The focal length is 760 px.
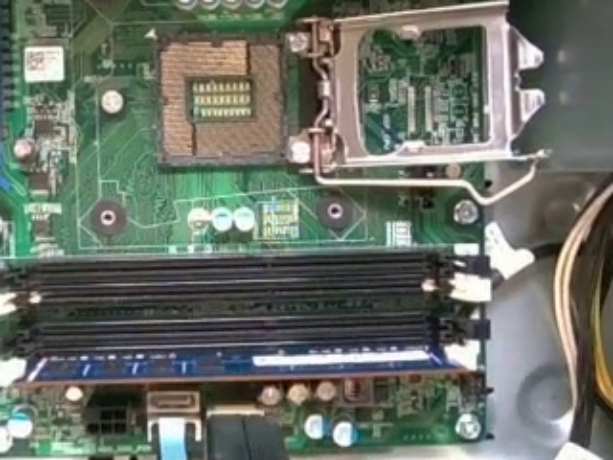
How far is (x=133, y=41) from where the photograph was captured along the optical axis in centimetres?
24.2

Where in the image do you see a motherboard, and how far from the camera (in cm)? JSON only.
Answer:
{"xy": [131, 102], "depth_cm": 24.4}

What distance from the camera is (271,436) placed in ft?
0.50

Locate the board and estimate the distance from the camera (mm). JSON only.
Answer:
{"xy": [152, 43], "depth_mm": 243}

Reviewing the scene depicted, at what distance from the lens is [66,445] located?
249mm

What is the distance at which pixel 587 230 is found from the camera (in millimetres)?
262

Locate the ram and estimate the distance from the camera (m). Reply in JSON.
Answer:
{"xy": [236, 359], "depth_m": 0.239}

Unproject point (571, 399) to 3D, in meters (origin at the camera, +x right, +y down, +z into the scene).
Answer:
(0.092, 0.060, 0.286)

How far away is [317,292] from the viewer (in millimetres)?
252

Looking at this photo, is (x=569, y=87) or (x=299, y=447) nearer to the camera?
(x=569, y=87)

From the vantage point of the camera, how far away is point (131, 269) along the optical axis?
0.795 ft

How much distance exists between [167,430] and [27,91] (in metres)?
0.12

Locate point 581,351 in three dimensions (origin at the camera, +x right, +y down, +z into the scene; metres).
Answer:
(0.091, 0.041, 0.273)

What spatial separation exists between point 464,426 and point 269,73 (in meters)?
0.14

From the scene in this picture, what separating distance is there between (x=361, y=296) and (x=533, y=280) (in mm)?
65

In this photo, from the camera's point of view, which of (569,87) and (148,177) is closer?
(569,87)

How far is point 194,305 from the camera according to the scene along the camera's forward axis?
0.25 m

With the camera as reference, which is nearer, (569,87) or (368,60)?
(569,87)

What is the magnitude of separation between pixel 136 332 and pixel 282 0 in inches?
4.66

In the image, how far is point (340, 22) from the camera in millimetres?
246
